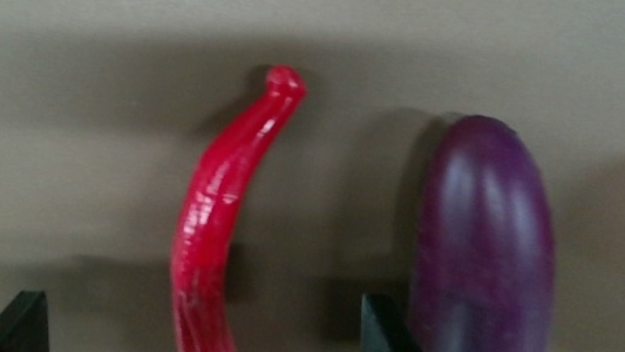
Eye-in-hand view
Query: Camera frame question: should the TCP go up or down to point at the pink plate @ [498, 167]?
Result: not in view
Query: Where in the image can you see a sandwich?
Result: sandwich not found
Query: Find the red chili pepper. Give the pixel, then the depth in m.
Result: [223, 222], 0.16 m
